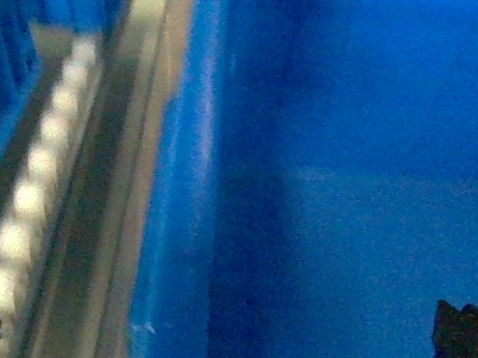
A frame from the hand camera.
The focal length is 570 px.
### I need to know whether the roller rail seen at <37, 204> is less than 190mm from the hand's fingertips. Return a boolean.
false

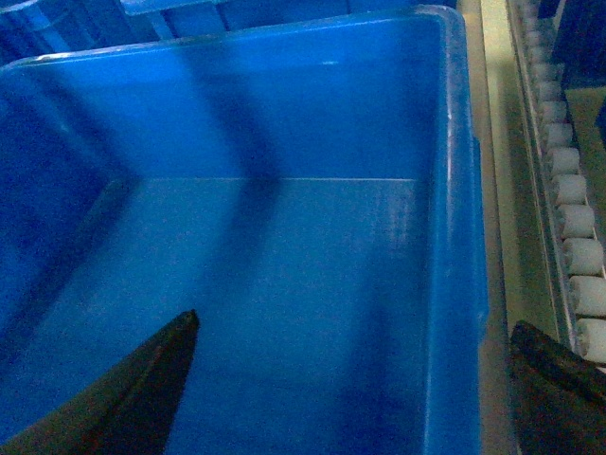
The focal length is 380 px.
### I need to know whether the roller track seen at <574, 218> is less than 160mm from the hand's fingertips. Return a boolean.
false

